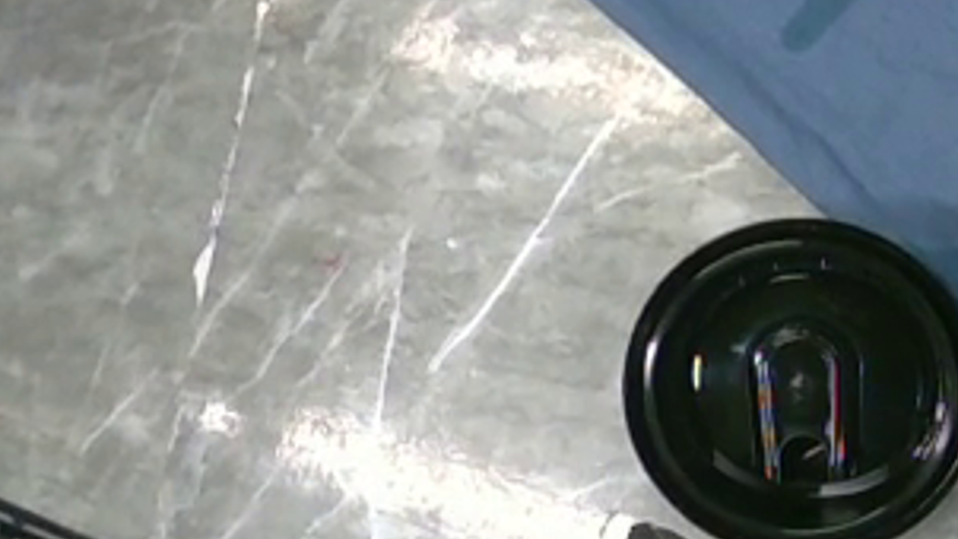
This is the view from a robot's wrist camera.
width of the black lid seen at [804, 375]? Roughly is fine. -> I'd say 9 centimeters.
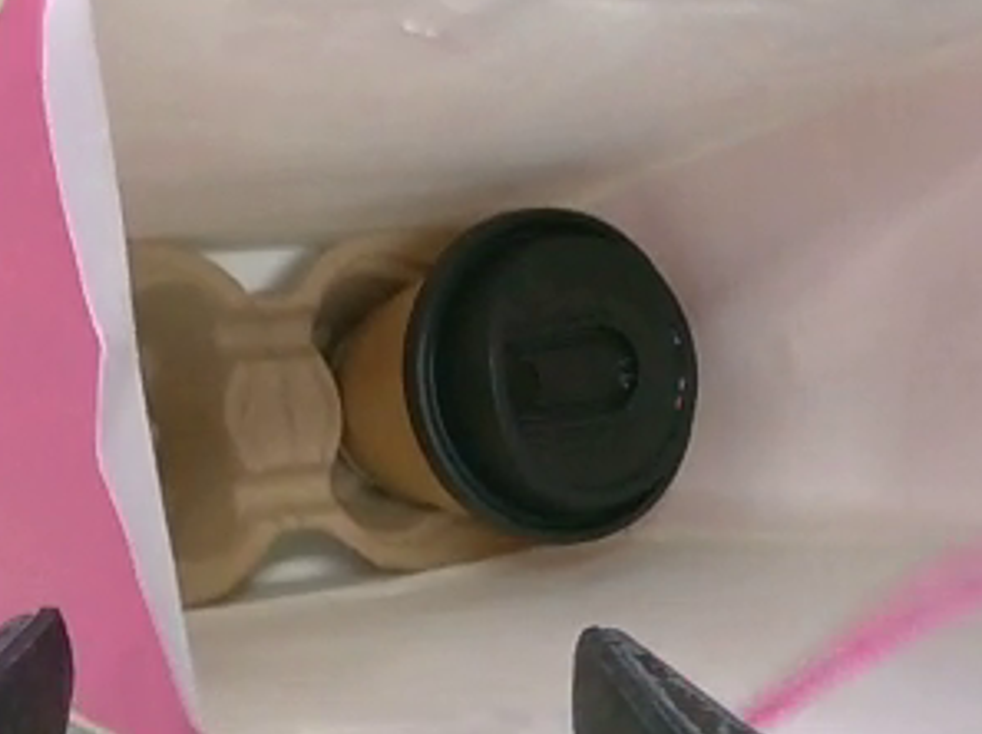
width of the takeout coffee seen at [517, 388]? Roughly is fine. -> I'd say 9 centimeters.
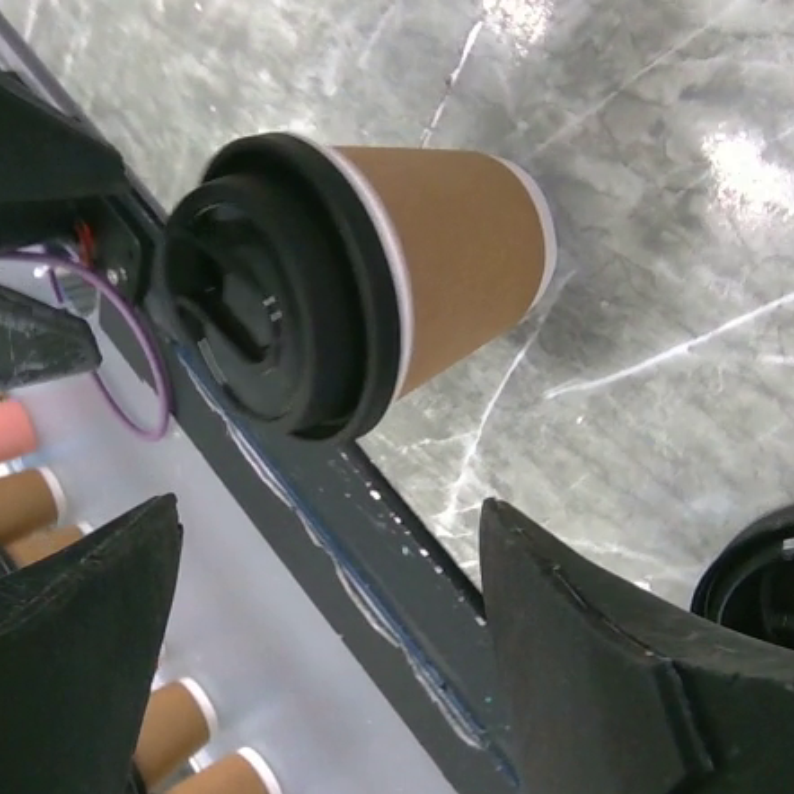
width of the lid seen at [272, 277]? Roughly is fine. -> I'd say 8 centimeters.
